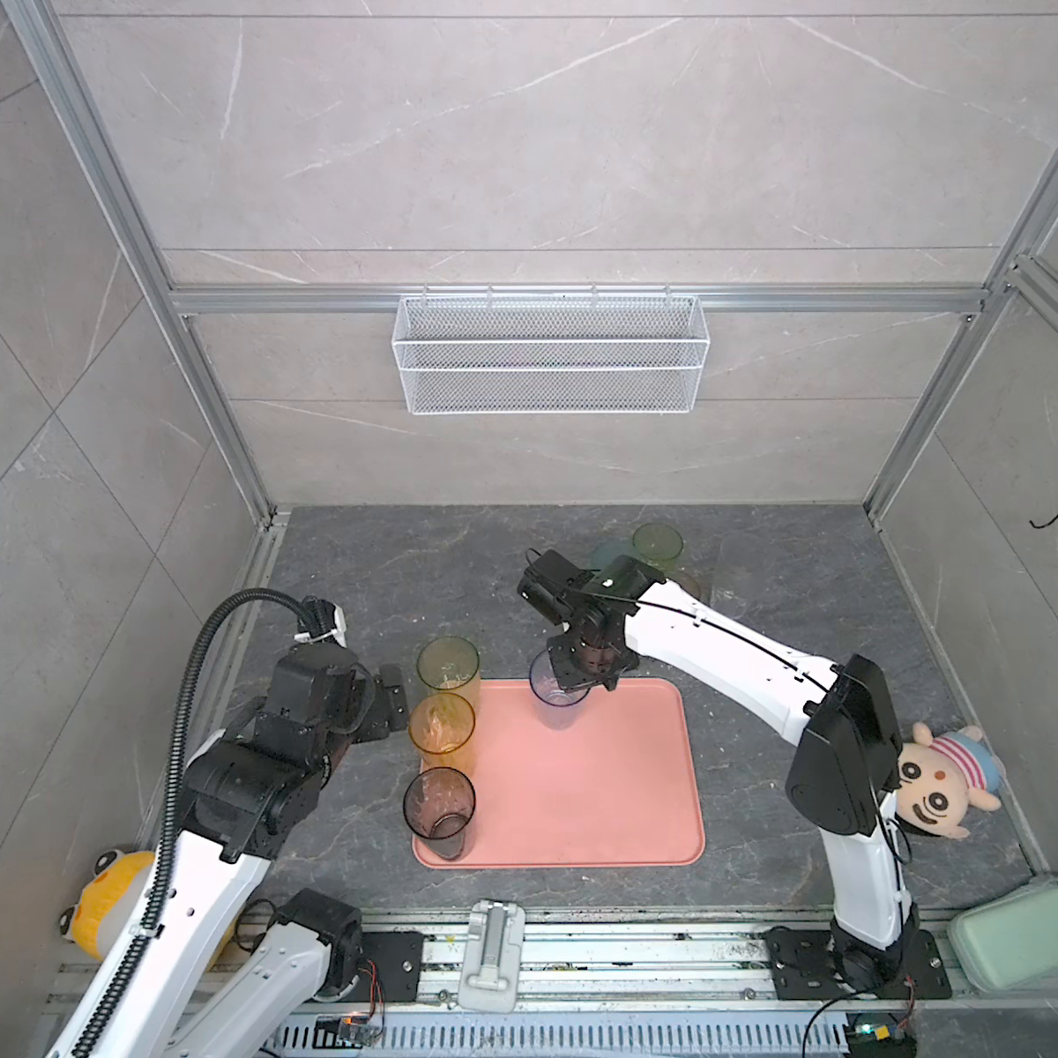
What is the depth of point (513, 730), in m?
0.941
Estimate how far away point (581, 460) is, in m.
1.189
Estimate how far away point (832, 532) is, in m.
1.210
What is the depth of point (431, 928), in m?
0.777
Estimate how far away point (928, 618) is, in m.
1.129
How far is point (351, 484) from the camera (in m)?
1.233
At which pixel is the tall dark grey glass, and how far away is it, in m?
(437, 812), 0.837 m
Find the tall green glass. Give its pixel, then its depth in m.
(442, 658), 0.863 m
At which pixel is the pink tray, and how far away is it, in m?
(503, 790), 0.939 m
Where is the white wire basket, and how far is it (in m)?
(472, 367), 0.957 m
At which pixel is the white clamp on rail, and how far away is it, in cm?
(488, 980), 71.8 cm
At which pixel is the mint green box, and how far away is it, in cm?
(984, 950), 72.4 cm
